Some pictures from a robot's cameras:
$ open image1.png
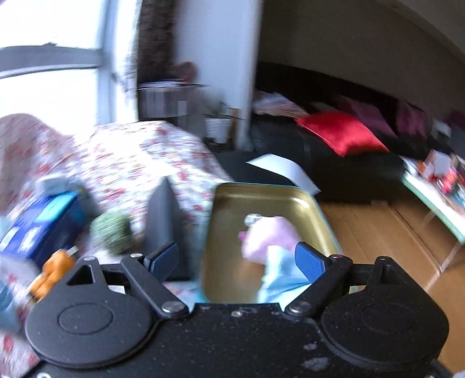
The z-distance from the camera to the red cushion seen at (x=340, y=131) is 1006 millimeters.
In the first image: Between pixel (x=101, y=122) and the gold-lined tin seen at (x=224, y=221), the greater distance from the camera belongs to pixel (x=101, y=122).
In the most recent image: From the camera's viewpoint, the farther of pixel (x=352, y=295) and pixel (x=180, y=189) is pixel (x=180, y=189).
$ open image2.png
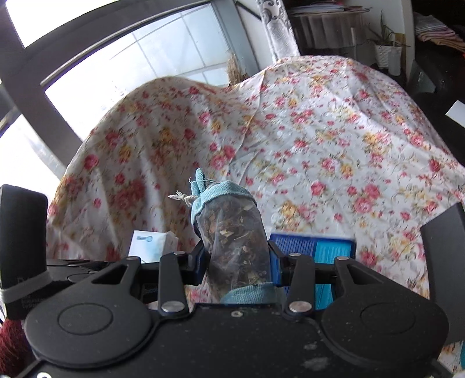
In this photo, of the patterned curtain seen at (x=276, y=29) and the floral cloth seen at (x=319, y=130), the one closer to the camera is the floral cloth.
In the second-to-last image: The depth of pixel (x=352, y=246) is 850 millimeters.
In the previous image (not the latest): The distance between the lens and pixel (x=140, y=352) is 40 millimeters.
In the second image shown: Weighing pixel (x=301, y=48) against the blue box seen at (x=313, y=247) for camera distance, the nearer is the blue box seen at (x=313, y=247).
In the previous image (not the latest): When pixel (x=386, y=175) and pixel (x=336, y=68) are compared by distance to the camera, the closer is pixel (x=386, y=175).
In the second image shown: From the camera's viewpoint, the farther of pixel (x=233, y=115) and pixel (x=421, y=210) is pixel (x=233, y=115).
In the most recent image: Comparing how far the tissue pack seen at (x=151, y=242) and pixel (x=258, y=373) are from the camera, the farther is the tissue pack seen at (x=151, y=242).
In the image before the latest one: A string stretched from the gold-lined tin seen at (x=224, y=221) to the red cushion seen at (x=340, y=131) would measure 923 millimeters.
